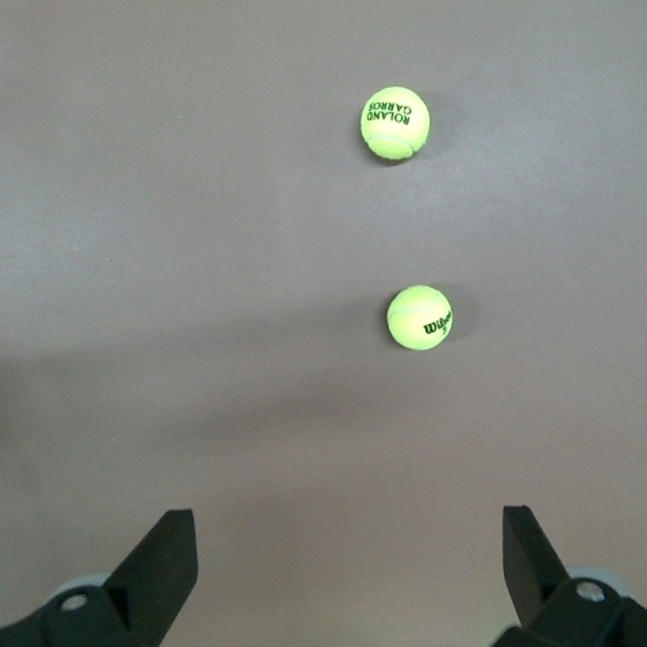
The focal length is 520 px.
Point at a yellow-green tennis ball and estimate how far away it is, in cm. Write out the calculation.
Pixel: (395, 120)
Opposite edges: (395, 87), (395, 160)
Apparent span = 160 - 87 = 73 px
True span ≈ 6.7 cm
Depth = focal length · true span / apparent span = 520 · 6.7 / 73 = 47.7 cm
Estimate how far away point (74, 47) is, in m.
0.54
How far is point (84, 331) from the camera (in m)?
0.60
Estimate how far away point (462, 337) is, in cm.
59.1
